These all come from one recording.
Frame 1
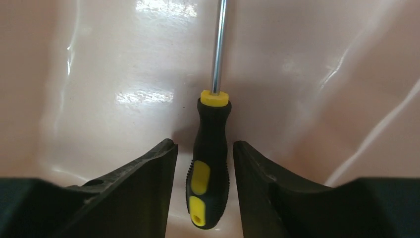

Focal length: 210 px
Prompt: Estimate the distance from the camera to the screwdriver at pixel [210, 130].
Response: From where the picture was taken, the screwdriver at pixel [210, 130] is about 4.8 inches away.

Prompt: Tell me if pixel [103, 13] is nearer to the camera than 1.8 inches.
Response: no

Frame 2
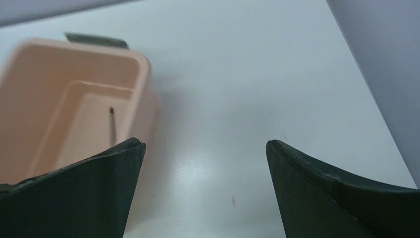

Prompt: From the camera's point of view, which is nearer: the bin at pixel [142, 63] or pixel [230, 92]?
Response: From the camera's viewpoint, the closer of the bin at pixel [142, 63] and pixel [230, 92] is the bin at pixel [142, 63].

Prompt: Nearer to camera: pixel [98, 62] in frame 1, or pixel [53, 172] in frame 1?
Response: Looking at pixel [98, 62] in frame 1 and pixel [53, 172] in frame 1, what sits nearer the lens is pixel [98, 62] in frame 1.

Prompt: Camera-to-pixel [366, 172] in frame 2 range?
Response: Pixel [366, 172] in frame 2 has a depth from the camera of 14.5 inches.

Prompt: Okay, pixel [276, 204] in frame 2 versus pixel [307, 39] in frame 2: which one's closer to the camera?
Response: In the depth comparison of pixel [276, 204] in frame 2 and pixel [307, 39] in frame 2, the closer one is pixel [276, 204] in frame 2.

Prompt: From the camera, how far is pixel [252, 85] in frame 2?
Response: In camera coordinates, pixel [252, 85] in frame 2 has a depth of 17.0 inches.

